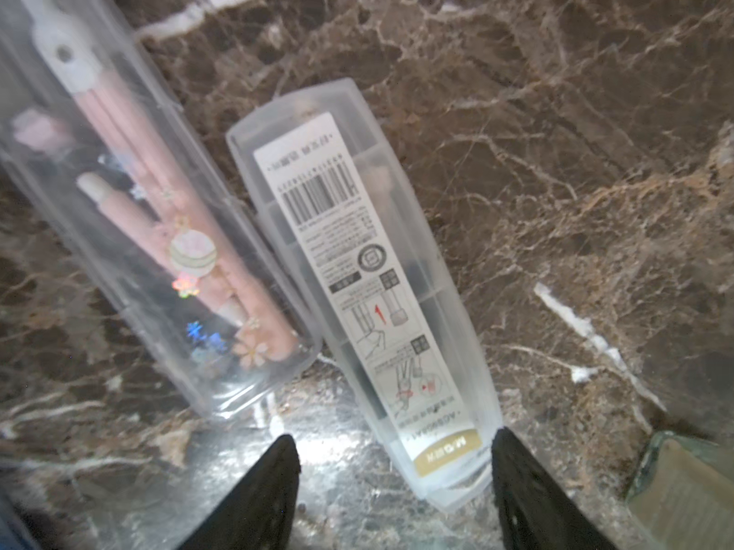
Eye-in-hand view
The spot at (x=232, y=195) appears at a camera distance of 10.6 centimeters.
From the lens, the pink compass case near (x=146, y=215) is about 9.7 centimeters away.
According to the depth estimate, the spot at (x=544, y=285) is 11.4 centimeters from the camera.
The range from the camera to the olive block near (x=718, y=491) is 9.8 centimeters.
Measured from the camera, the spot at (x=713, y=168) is 10.8 centimeters away.
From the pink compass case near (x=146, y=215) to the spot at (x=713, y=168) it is 20.2 centimeters.
